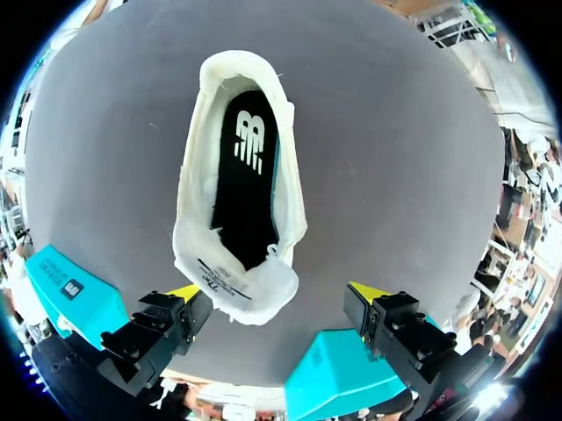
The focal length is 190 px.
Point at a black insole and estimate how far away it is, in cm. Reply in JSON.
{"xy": [252, 180], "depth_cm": 16.8}
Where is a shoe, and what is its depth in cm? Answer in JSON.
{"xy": [237, 110], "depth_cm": 14.7}
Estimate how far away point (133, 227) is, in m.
0.213
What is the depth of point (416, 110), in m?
0.194
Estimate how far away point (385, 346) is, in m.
0.051
